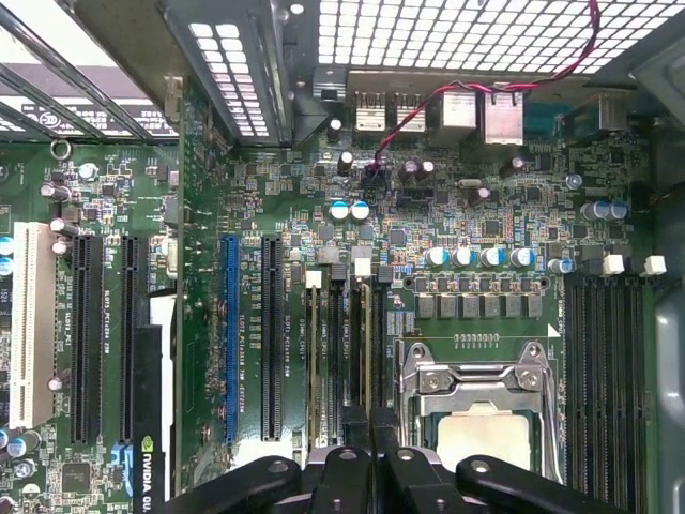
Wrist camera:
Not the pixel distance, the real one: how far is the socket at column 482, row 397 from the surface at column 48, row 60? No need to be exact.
0.21 metres.
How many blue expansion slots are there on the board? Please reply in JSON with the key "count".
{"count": 1}
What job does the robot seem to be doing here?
It seems to be working on the memory modules inside a computer.
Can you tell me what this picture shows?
It shows the inside of an open computer case, with green circuit boards, expansion and memory slots, a processor in its metal frame, and a black gripper reaching in from the bottom edge.
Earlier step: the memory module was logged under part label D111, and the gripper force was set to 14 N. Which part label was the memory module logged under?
The memory module was logged under part label D111.
